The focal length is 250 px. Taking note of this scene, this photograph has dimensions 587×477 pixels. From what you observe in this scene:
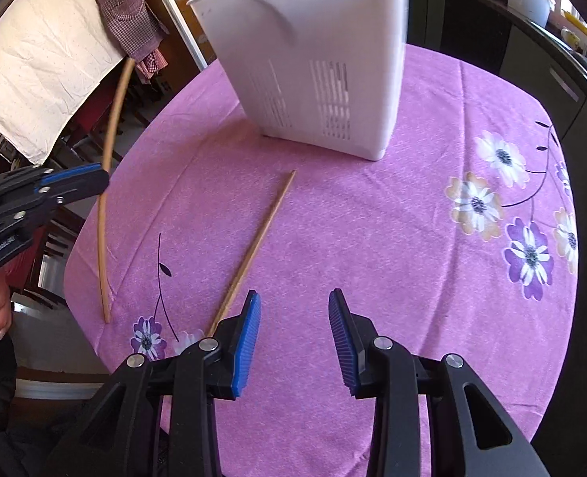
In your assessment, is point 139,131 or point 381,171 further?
point 139,131

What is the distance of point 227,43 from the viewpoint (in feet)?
0.424

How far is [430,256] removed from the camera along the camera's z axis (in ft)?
0.530

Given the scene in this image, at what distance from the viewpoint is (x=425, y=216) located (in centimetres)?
17.3

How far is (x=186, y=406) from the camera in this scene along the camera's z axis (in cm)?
4.9

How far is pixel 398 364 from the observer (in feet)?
0.217

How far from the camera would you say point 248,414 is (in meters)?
0.144

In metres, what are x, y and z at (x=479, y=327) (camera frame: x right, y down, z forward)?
(0.138, 0.066, 0.133)

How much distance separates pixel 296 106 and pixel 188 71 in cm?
129.6

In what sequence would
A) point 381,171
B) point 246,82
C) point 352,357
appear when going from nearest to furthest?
point 352,357, point 246,82, point 381,171

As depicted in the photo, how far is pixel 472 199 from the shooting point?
0.551 feet

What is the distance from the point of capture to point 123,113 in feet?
5.655

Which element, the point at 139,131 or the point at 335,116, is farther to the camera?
the point at 139,131

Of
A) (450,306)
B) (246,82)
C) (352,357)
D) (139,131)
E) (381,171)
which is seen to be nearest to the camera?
(352,357)

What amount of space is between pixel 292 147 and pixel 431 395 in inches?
8.63

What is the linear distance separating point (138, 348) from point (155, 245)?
102 mm

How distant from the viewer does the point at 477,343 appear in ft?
0.424

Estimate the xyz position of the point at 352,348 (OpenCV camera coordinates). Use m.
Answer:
(0.021, 0.038, 0.078)

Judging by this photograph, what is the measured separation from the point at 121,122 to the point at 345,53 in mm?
2620

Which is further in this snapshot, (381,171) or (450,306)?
(381,171)

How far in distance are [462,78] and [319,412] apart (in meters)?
0.422

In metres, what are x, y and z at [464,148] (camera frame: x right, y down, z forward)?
(0.170, -0.089, 0.187)

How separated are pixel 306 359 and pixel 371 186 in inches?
5.61
